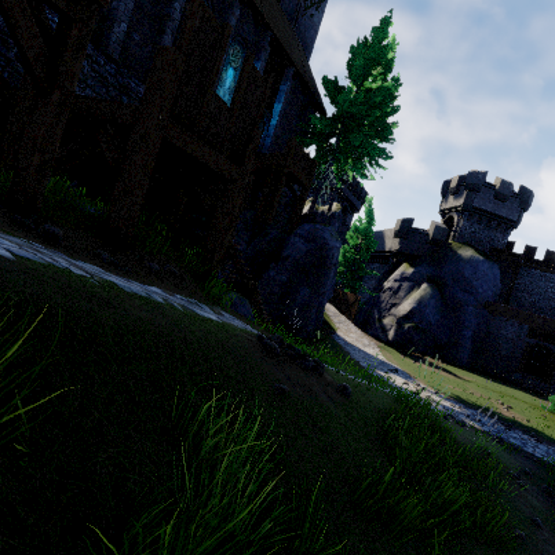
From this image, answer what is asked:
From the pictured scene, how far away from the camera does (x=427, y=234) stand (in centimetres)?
4102

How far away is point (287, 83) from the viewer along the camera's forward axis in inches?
945

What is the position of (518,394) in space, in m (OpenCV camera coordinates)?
(15.34, 7.45, 27.14)

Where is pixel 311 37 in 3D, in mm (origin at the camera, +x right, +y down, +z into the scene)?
(2536, -17066, 31819)

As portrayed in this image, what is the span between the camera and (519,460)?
11.6 metres

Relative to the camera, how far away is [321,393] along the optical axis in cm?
559

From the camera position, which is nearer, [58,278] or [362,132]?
[58,278]

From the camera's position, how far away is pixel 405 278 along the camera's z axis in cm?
3928

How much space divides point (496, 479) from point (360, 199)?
5541 cm

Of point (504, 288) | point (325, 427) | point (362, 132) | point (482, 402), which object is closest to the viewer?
point (325, 427)

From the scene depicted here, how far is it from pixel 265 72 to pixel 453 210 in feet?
90.1

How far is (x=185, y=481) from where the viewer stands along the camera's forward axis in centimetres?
271

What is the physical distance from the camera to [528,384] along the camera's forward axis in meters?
33.2

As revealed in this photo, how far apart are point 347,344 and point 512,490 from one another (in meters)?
18.7

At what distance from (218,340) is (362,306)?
39531 mm

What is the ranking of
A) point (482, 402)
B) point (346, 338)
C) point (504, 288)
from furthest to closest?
1. point (504, 288)
2. point (346, 338)
3. point (482, 402)

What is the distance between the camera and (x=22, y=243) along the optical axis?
4099mm

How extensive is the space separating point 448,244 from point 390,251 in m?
5.81

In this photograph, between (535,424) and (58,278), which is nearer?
(58,278)

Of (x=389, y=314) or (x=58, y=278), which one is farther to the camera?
(x=389, y=314)

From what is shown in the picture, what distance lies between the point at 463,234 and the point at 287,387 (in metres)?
40.9

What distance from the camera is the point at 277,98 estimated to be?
24.1m

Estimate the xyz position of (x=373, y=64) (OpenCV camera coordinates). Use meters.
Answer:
(5.52, -12.06, 25.05)
